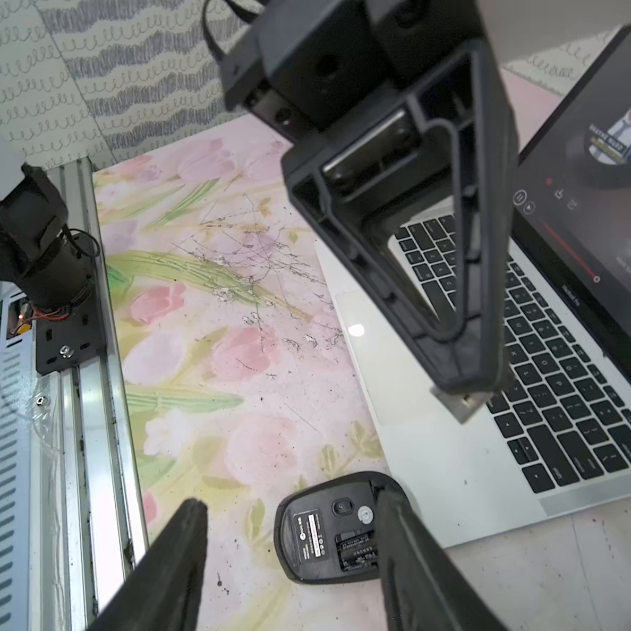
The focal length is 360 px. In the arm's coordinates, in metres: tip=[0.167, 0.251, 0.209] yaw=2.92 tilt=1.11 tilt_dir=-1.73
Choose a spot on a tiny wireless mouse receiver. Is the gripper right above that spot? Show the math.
Tiny wireless mouse receiver: pixel (466, 406)
Where the gripper would land: (322, 565)
Offset right in the picture ~ 0.052 m
Offset up in the picture ~ 0.026 m
Picture right, in the arm's axes = (cos(yaw), sin(yaw)) = (cos(2.92), sin(2.92)) = (-0.976, 0.220)
Picture up, in the arm's axes = (-sin(yaw), cos(yaw)) = (-0.220, -0.976)
Move = offset right * picture right + offset up * picture up = 0.052 * (-0.976, 0.220) + 0.026 * (-0.220, -0.976) = (-0.056, -0.014) m
New position = tip + move = (0.167, 0.251) + (-0.056, -0.014) = (0.111, 0.237) m
Length of the move = sqrt((-0.056)**2 + (-0.014)**2) = 0.058 m
Lined up (within 0.02 m)? 0.058 >= 0.02, so no
